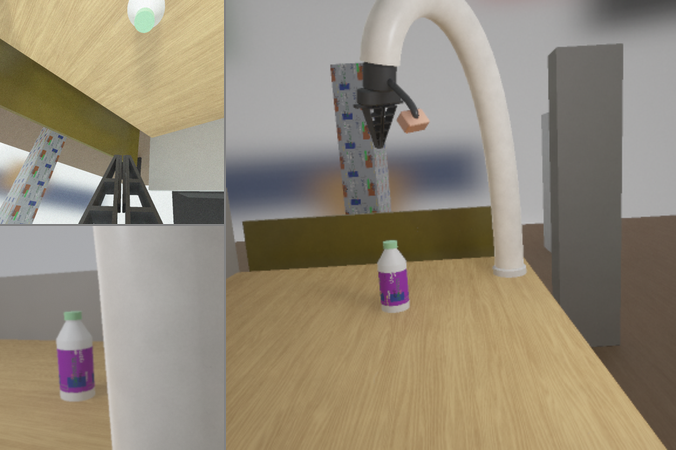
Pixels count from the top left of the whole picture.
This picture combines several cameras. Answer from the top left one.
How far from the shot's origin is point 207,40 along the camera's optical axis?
1.139ft

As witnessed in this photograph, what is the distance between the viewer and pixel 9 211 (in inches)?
50.84

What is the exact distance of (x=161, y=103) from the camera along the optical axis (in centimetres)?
56.9

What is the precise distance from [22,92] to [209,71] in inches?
25.43

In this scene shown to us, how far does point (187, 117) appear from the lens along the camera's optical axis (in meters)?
0.605

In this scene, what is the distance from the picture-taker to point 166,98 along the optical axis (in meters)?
0.540

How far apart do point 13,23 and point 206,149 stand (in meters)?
0.774

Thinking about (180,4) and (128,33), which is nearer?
(180,4)

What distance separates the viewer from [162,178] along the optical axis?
0.644 m

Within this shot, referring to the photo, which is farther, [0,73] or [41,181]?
[41,181]

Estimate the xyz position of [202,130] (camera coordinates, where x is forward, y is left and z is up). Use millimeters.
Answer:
(609, -397, -81)

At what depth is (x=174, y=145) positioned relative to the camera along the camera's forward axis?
2.230ft

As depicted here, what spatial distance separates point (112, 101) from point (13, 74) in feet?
1.269

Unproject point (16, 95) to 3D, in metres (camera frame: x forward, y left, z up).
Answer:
(0.554, 0.342, 0.060)

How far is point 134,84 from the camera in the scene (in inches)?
20.22

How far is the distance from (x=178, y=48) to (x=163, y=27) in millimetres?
72

